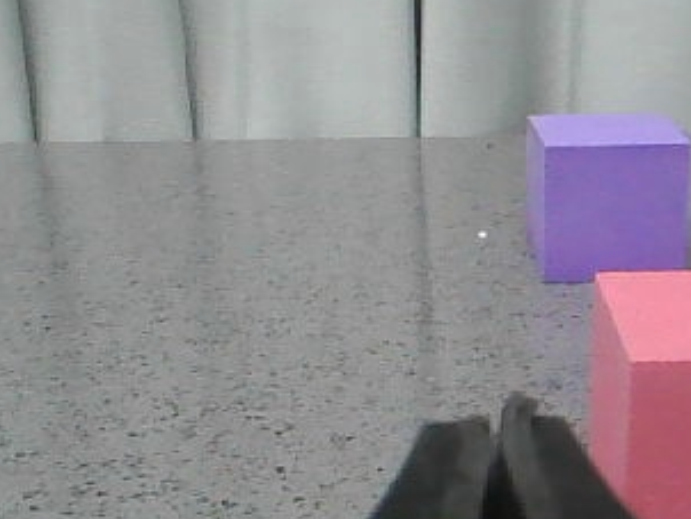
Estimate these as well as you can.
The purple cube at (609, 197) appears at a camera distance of 0.454 meters.
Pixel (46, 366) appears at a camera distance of 0.422 meters.
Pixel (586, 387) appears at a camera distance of 0.375 meters.
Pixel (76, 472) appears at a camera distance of 0.348 meters.
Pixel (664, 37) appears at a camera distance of 0.681 meters.
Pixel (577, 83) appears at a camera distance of 0.706 meters.
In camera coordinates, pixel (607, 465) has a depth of 0.288 meters.
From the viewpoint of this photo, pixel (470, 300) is 0.455 meters away.
